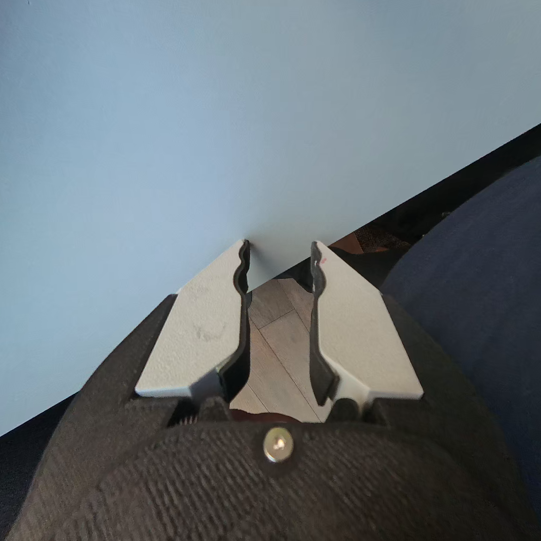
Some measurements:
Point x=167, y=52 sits 127 mm from the camera.
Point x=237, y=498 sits 44 mm from the camera.
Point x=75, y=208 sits 142 mm from the camera.
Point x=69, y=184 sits 139 mm from the camera.
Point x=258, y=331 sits 1008 mm from the camera.
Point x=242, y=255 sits 119 mm from the camera.
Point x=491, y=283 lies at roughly 116 mm from the camera.
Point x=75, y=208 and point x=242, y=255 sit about 99 mm from each other.
